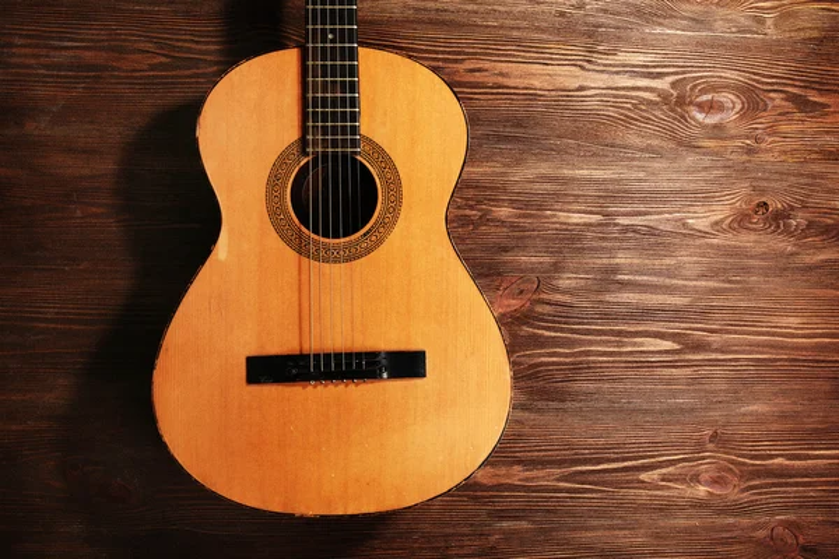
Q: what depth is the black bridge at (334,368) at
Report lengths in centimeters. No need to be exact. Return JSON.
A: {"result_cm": 92}
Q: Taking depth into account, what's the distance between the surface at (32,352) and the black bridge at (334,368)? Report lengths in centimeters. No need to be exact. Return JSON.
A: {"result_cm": 38}
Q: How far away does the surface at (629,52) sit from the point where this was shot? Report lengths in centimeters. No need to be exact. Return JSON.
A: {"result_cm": 109}
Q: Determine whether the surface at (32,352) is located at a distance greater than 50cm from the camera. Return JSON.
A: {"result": true}
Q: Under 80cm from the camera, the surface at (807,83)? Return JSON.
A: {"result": false}
